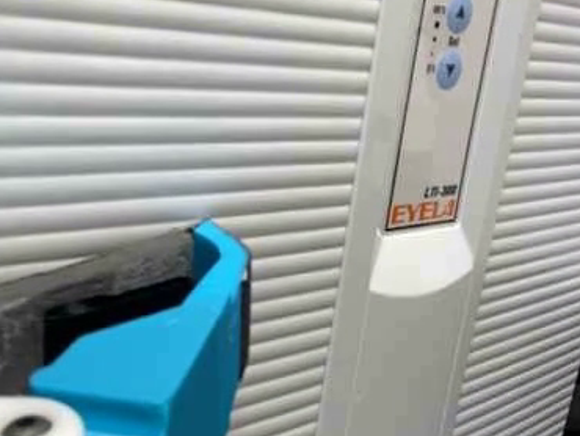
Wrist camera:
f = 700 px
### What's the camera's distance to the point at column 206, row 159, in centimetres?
18.7 centimetres.

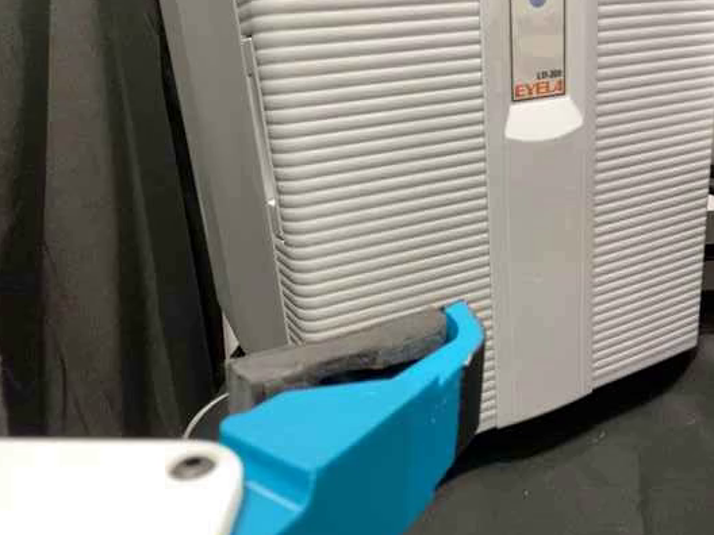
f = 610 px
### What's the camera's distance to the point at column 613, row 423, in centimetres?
42.6 centimetres.

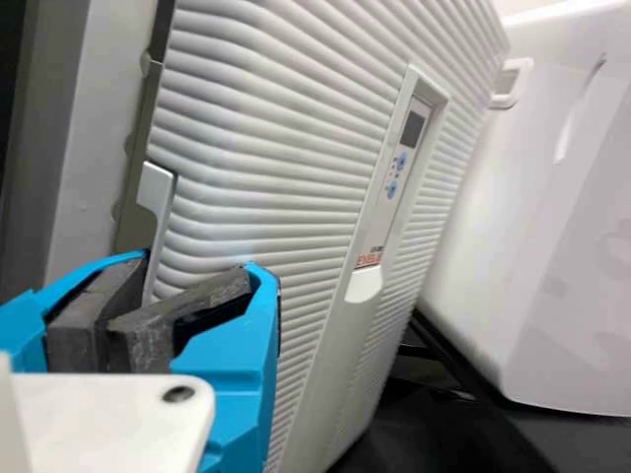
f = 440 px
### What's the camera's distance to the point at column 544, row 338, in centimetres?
36.7 centimetres.

